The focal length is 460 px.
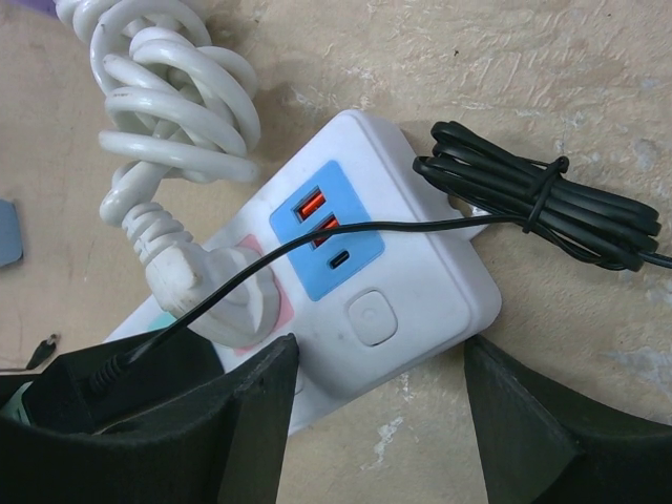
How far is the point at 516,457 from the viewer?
3.42 inches

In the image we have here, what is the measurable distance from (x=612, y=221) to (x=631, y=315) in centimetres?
3.4

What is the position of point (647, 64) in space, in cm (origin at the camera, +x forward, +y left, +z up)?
(11.8, -8.7, 5.2)

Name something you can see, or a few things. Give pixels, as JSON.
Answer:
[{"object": "coiled white cord", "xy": [175, 93]}]

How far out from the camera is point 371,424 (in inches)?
6.88

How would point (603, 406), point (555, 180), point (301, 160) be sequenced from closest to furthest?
point (603, 406), point (555, 180), point (301, 160)

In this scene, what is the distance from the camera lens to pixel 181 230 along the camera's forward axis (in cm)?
15.1

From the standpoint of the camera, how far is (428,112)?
15.5 cm

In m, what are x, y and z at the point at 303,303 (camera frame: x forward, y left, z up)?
(0.149, 0.010, -0.017)

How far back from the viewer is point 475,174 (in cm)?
12.4

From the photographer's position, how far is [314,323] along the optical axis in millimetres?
147

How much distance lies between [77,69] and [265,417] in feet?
0.84

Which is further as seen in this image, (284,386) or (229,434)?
(284,386)

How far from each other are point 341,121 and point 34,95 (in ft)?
0.84

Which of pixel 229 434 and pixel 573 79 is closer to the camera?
pixel 229 434

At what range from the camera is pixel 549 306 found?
0.444ft

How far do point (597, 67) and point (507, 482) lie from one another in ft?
0.38

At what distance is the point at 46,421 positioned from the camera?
0.492 feet
